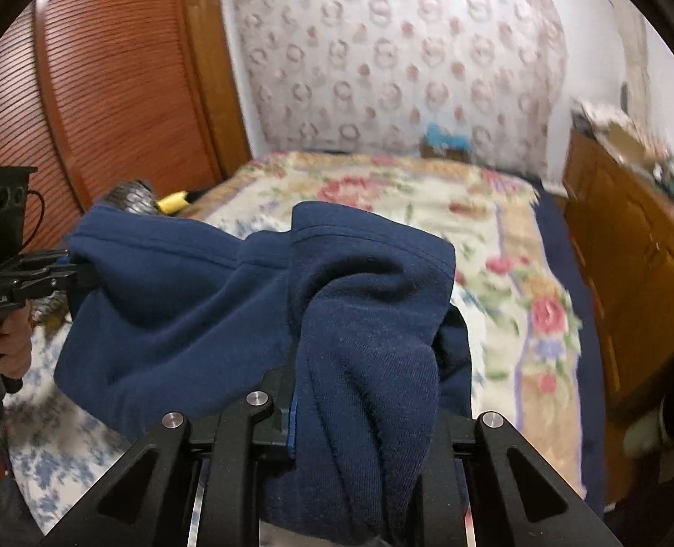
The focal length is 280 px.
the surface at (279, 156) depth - 52.9 inches
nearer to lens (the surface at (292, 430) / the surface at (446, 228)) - the surface at (292, 430)
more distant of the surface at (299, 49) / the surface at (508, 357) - the surface at (299, 49)
